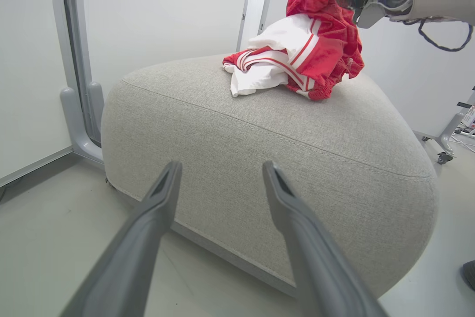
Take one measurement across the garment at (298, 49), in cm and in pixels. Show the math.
Physical size ~ 18.5 cm
Edges: (246, 49), (361, 49)
Size in pixels = 361 - 246 = 115 px
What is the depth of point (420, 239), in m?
0.245
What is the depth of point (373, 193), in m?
0.241
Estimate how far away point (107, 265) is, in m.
0.057
